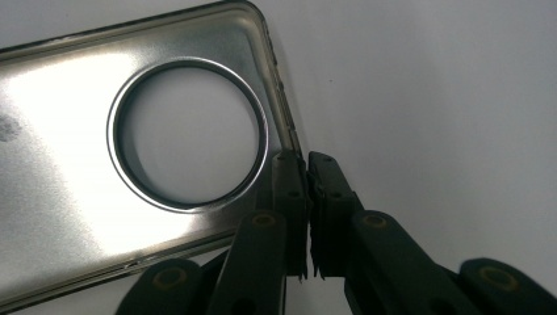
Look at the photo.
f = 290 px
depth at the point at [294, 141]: 11 centimetres
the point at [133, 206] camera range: 11 centimetres
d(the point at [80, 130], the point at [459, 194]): 15 centimetres
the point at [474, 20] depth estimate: 12 centimetres
